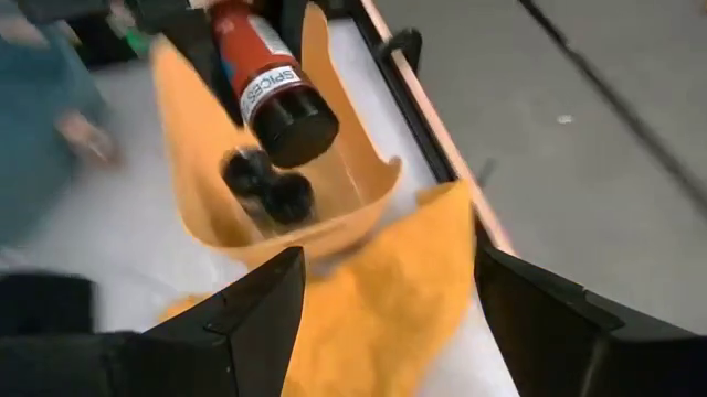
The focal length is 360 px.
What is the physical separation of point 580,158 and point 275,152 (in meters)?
1.62

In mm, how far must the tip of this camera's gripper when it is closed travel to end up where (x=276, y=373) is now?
46

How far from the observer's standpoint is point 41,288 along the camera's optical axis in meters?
0.35

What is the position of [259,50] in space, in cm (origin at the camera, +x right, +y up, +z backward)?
(-5.6, 8.1, -19.4)

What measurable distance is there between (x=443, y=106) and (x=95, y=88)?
138.3 cm

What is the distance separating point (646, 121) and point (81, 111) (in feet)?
6.57

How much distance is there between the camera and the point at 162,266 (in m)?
0.38

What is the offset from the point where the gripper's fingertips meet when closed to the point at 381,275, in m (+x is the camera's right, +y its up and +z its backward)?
(0.008, -0.054, -0.234)

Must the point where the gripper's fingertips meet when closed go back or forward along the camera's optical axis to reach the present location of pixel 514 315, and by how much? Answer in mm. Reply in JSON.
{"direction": "back", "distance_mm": 25}

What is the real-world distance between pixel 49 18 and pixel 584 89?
1982 millimetres

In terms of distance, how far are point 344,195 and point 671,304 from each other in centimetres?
137.7

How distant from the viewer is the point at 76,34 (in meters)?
0.47

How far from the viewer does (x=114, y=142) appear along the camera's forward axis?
44.2cm

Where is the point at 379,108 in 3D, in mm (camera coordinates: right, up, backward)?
(24, 122, -485)

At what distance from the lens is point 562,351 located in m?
0.07

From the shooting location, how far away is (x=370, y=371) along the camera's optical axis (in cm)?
30.0

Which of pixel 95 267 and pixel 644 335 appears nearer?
pixel 644 335

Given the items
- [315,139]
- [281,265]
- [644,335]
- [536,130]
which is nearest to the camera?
[644,335]

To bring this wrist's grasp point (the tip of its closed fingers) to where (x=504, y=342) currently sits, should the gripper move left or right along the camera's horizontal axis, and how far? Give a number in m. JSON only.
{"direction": "right", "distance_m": 0.025}

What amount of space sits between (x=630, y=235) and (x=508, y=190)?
464 mm

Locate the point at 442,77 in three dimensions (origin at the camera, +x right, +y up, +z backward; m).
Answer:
(0.382, 0.575, -1.700)

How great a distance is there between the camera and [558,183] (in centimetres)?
143.1

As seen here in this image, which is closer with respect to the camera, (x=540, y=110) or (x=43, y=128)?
(x=43, y=128)

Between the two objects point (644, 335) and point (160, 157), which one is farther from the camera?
point (160, 157)

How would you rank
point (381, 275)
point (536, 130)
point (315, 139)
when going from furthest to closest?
point (536, 130)
point (381, 275)
point (315, 139)

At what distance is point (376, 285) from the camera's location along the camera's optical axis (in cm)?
34.1

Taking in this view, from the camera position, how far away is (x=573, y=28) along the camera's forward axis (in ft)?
6.20
